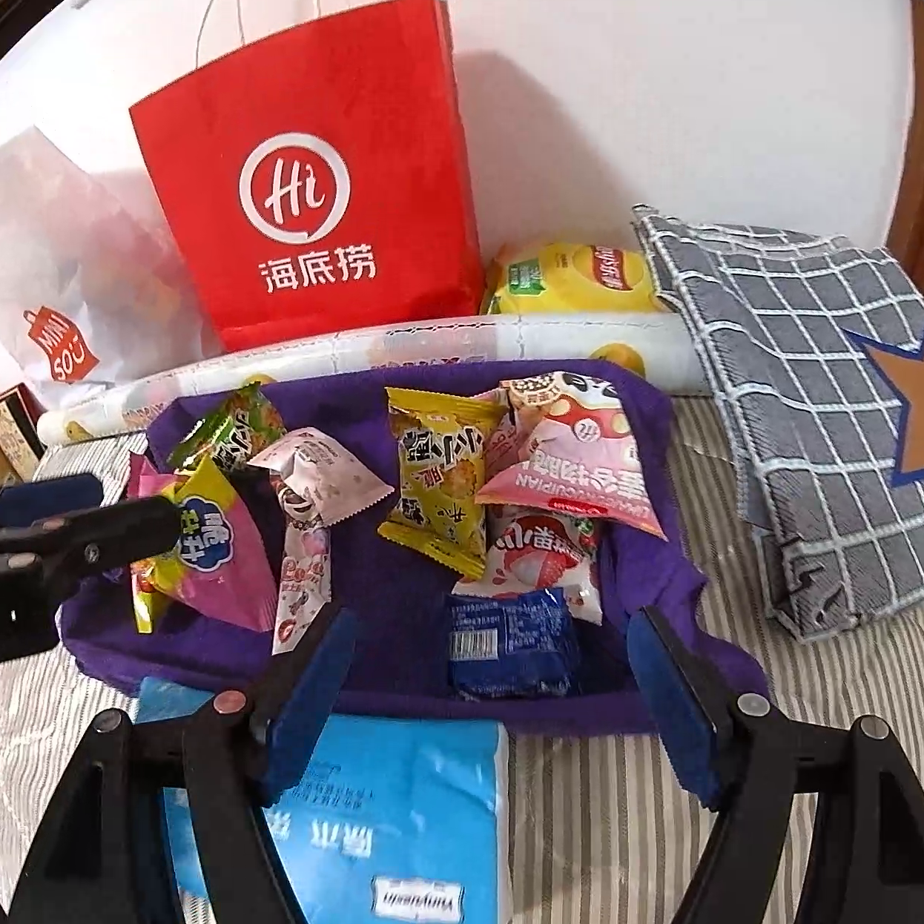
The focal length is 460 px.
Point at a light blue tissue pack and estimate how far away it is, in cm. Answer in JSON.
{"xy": [389, 836], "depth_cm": 10.5}
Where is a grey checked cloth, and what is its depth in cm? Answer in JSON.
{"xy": [850, 549], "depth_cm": 17.5}
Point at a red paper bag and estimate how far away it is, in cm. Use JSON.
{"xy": [306, 163], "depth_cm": 21.6}
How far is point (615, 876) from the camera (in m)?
0.131
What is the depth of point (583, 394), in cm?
19.7
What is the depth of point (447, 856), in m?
0.102
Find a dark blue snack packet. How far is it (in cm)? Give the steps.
Location: (509, 645)
Edges: (449, 644), (577, 642)
Apparent size = √((577 − 449)² + (644 − 642)²) = 128 px
Physical size ≈ 5.4 cm
Distance = focal length × physical size / apparent size = 460 × 5.4 / 128 = 19.4 cm
